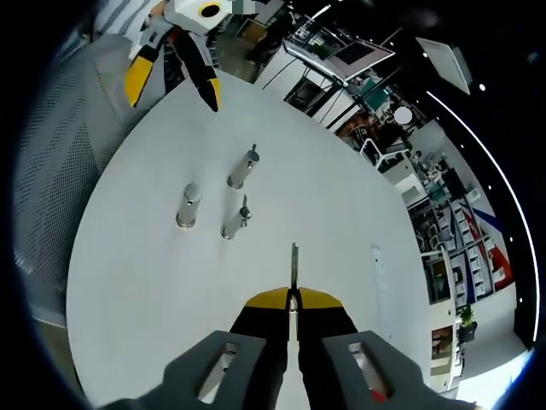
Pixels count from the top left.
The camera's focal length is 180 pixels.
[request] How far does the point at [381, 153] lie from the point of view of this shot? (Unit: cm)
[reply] About 195.3 centimeters from the camera.
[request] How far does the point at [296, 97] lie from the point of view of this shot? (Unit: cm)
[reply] About 220.8 centimeters from the camera.
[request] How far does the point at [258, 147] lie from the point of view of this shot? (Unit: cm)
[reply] About 34.1 centimeters from the camera.
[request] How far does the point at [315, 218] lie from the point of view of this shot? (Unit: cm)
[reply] About 34.5 centimeters from the camera.
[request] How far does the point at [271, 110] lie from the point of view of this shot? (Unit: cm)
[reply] About 44.9 centimeters from the camera.
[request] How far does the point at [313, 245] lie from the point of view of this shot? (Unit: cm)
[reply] About 30.9 centimeters from the camera.
